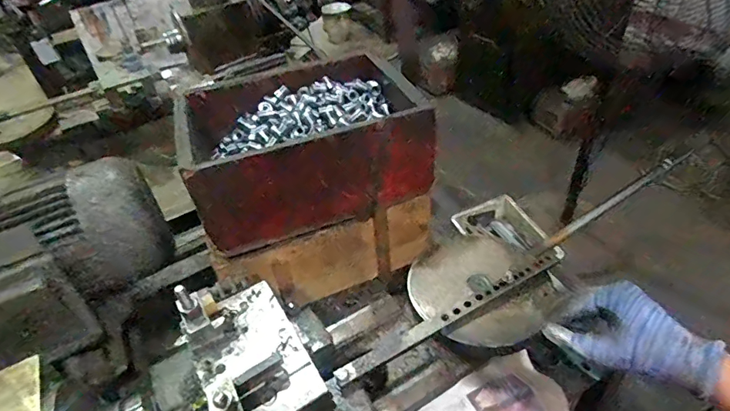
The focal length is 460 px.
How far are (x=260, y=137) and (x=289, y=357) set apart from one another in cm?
37.3

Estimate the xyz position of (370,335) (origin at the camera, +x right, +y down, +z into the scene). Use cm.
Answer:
(0.8, 17.7, 62.0)

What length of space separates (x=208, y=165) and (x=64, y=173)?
25.3cm

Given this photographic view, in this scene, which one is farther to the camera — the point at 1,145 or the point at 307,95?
the point at 1,145

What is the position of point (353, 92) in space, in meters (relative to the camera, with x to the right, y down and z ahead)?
(-0.019, -0.188, 0.757)

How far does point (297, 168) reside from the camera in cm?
61.9

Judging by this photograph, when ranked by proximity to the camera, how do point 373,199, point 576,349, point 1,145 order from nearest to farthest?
point 576,349 < point 373,199 < point 1,145

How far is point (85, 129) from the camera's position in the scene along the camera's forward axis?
3.811 ft

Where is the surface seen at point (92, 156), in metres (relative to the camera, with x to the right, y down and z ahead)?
(-0.718, -0.129, 1.201)

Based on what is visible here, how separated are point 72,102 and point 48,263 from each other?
803 millimetres

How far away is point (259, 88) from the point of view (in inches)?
30.08

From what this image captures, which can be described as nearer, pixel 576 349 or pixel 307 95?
pixel 576 349

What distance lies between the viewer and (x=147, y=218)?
2.192ft

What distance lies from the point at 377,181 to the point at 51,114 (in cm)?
96.4

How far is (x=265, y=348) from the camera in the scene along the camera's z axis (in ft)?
1.676

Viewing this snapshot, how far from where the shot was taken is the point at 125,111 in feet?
3.778

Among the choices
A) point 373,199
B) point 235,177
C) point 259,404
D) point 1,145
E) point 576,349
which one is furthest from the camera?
point 1,145

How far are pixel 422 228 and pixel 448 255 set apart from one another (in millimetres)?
121

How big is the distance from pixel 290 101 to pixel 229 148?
0.416 ft

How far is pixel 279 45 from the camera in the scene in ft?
4.317

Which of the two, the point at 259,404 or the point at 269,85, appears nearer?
the point at 259,404

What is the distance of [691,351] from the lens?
1.239 feet

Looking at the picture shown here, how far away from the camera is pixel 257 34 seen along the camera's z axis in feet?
4.278
